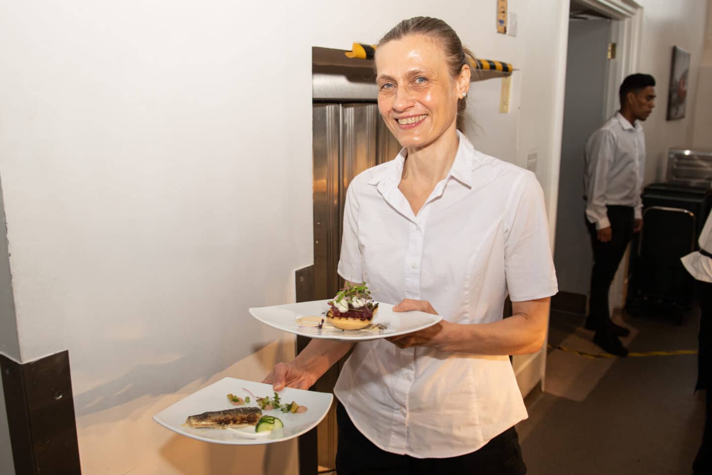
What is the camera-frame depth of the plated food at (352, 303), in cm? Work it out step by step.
Opposite edges: (328, 305), (378, 305)
Actual size across the view: about 10.9 cm
Size in the image = 378 - 328 = 50 px
Focal length: about 590 px
Distance from the camera = focal length * actual size / size in the image = 590 * 10.9 / 50 = 128.6 cm
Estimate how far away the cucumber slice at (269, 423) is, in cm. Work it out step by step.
Opposite edges: (255, 427), (283, 423)
Actual size across the view: about 5.8 cm
Size in the image = sqrt((283 - 255)^2 + (427 - 423)^2) = 28 px
Distance from the camera = focal length * actual size / size in the image = 590 * 5.8 / 28 = 122.2 cm
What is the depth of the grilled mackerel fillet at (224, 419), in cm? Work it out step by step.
Opposite edges: (186, 424), (262, 414)
Actual size across the view: about 15.5 cm
Size in the image = sqrt((262 - 186)^2 + (424 - 414)^2) = 77 px
Distance from the camera = focal length * actual size / size in the image = 590 * 15.5 / 77 = 118.8 cm
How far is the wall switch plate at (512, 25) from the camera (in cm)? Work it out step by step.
Opposite edges: (512, 12), (511, 36)
Actual size across the view: about 11.1 cm
Size in the image = sqrt((512 - 511)^2 + (36 - 12)^2) = 24 px
Distance from the camera = focal length * actual size / size in the image = 590 * 11.1 / 24 = 272.9 cm
